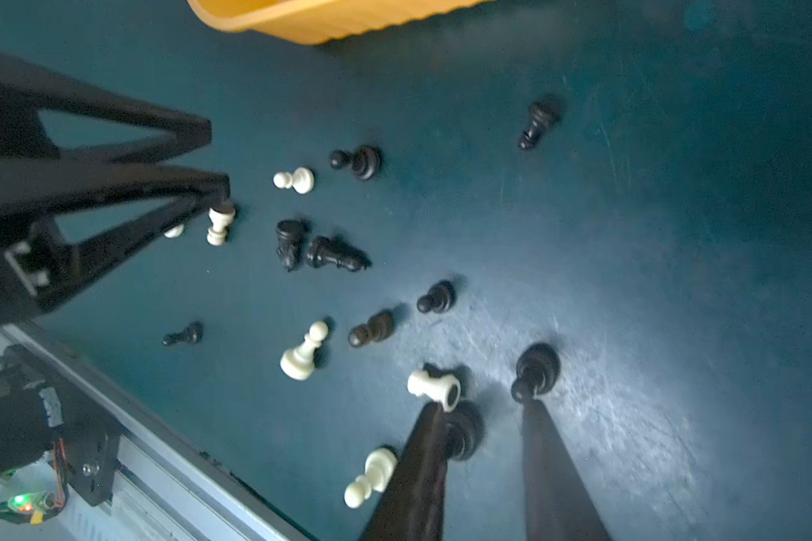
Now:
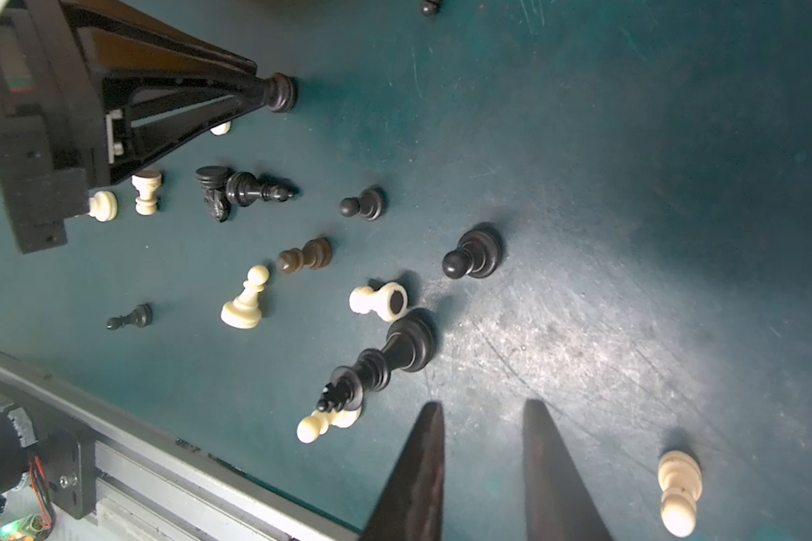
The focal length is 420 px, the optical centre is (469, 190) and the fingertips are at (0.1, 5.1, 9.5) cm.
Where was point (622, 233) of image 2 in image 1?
[672, 389]
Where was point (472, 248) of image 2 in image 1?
[535, 373]
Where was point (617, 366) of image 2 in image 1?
[649, 502]
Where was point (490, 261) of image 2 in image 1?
[547, 381]
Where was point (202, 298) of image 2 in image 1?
[256, 335]
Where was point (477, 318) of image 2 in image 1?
[524, 425]
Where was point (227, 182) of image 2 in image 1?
[303, 240]
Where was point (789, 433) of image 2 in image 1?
out of view
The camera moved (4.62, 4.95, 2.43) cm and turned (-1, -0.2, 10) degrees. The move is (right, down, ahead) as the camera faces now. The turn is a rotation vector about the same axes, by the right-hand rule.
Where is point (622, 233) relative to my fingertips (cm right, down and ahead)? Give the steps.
Match in image 1: (672, 389)
Lens distortion: small, but non-square pixels can throw off triangulation
Estimated depth ≈ 17.5 cm
Right of the camera = (x - centre x) × depth / focal length = (622 - 469) × 17.5 / 420 = 6.4 cm
Down from the camera = (y - centre y) × depth / focal length = (233 - 190) × 17.5 / 420 = 1.8 cm
Offset = (right, down, depth) - fingertips = (6.4, 1.8, 17.5) - (0.1, 5.1, 9.5) = (6.3, -3.3, 8.0) cm
Between the fingers? no
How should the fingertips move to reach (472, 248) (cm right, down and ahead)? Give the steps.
Match in image 1: (535, 373)
Lens distortion: small, but non-square pixels can throw off triangulation
Estimated depth ≈ 18.8 cm
Right of the camera ≈ 0.1 cm
Down from the camera ≈ 2.4 cm
Offset = (right, down, depth) - fingertips = (0.1, 2.4, 18.8) - (0.1, 5.1, 9.5) = (0.0, -2.7, 9.3) cm
Between the fingers? no
